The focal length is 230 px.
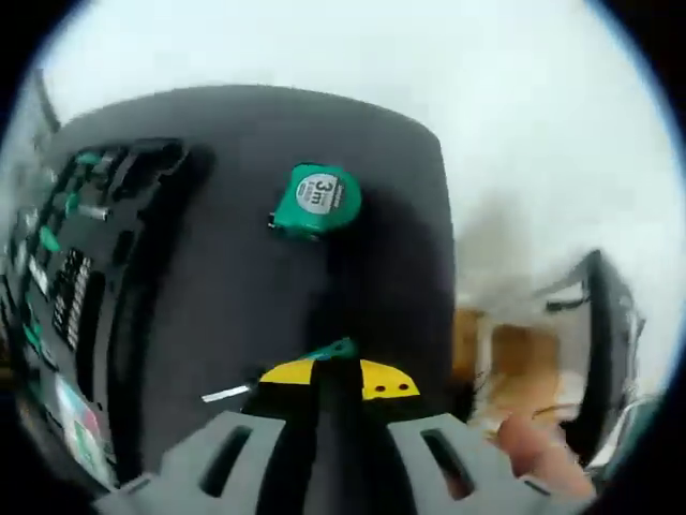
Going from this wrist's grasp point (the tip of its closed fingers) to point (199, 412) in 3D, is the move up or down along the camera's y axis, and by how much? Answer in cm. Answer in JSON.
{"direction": "down", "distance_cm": 5.3}

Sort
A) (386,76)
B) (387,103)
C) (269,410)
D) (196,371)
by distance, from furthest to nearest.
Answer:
(387,103)
(386,76)
(196,371)
(269,410)

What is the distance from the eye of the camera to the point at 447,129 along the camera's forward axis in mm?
270

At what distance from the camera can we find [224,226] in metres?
0.160

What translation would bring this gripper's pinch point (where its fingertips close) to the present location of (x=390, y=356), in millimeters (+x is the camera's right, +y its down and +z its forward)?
(22, 15, 19)

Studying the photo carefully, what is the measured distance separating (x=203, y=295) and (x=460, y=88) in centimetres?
35.9

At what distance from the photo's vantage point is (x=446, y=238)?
20.0 cm

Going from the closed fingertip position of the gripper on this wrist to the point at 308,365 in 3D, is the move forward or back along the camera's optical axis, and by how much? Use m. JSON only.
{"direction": "back", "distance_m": 0.034}

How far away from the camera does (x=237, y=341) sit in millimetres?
132

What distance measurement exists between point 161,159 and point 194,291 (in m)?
0.133

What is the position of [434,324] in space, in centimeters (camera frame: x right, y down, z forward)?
(7.2, 5.3, 16.3)

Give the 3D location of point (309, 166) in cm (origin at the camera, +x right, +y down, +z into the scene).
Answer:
(-2.8, -7.3, 17.3)

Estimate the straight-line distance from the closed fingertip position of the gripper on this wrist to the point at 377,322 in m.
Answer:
0.032

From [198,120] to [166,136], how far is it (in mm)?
45

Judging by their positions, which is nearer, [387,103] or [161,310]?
[161,310]

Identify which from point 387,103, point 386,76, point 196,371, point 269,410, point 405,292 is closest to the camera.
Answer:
point 269,410

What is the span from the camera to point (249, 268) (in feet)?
0.499

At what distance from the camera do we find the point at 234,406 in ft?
0.373

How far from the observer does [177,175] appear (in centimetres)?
14.7

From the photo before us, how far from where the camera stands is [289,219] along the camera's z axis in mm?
153

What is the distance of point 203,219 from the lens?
0.158m

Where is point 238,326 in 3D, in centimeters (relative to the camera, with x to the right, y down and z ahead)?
(-7.1, 4.7, 13.6)

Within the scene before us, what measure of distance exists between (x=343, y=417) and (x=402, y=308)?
3.59 inches

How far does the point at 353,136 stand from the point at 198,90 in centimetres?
27.4

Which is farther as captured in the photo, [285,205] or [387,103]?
[387,103]

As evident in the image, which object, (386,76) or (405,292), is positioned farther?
(386,76)

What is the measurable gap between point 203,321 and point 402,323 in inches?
5.68
